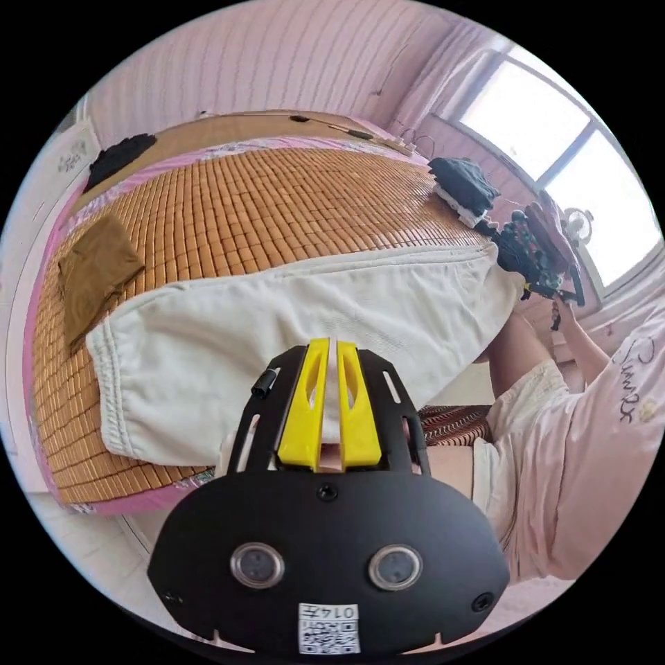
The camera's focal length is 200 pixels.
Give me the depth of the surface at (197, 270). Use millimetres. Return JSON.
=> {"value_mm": 296}
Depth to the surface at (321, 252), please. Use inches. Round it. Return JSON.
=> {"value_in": 15}
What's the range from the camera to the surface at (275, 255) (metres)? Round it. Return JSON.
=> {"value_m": 0.35}
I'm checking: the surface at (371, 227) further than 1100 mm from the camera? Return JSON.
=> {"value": false}
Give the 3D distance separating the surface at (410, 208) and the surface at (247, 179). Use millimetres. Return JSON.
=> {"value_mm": 551}
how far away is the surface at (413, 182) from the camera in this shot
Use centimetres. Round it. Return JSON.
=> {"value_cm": 70}
